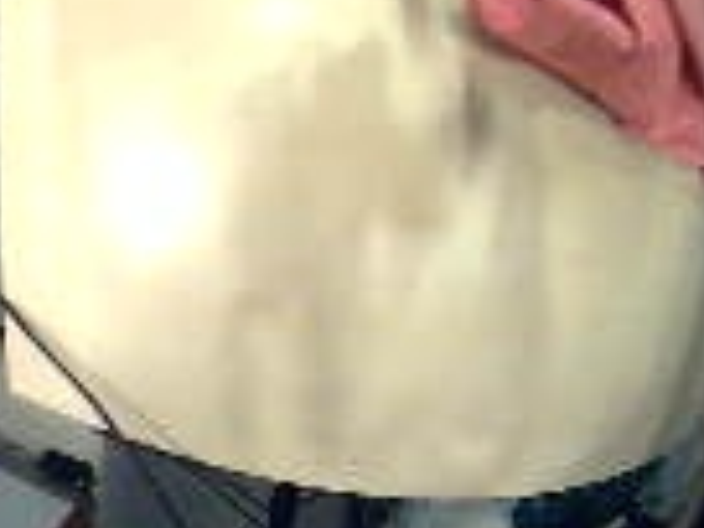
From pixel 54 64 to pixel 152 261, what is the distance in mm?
147

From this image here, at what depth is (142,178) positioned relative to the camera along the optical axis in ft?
0.674

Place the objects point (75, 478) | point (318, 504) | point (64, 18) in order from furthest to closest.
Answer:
point (75, 478), point (318, 504), point (64, 18)

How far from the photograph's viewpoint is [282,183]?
22.0cm

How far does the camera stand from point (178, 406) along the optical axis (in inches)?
10.40

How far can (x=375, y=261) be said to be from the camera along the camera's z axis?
9.56 inches

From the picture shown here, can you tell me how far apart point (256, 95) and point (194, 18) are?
5.7 centimetres

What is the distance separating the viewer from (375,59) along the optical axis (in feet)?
0.679

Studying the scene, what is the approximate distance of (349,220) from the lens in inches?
9.15

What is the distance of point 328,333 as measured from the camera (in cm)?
25.5

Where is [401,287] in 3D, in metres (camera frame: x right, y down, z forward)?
(0.028, 0.013, 0.251)

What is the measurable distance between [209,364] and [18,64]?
24.7cm

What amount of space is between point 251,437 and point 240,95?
230 millimetres

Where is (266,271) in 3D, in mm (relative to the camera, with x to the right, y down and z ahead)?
(-49, 5, 236)

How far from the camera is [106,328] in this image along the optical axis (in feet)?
0.776

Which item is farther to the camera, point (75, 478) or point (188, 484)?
point (75, 478)

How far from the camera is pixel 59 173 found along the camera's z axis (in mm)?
194

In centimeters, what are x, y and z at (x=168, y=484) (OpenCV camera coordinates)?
(-21.2, 32.4, 49.6)

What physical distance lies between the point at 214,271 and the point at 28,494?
1609 millimetres

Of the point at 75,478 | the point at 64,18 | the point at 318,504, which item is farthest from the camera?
the point at 75,478

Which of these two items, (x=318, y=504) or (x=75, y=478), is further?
(x=75, y=478)

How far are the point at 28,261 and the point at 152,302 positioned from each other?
10.2 centimetres

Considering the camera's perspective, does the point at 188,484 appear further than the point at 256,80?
Yes
